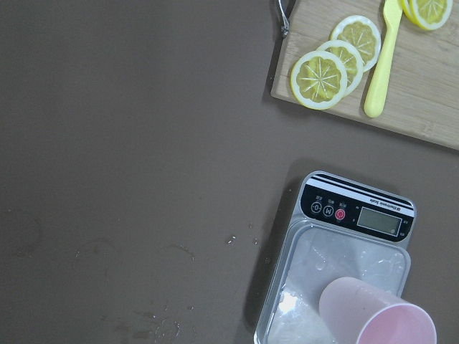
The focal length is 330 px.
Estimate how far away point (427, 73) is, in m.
0.368
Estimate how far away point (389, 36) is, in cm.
34.6
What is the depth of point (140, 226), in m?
0.335
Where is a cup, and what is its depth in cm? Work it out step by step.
Pixel: (361, 313)
Edge pixels: (319, 310), (424, 310)
Span in the image = 424 - 319 = 105 px
Actual span ≈ 9.4 cm
Distance = focal length * actual span / span in the image = 330 * 9.4 / 105 = 29.5 cm
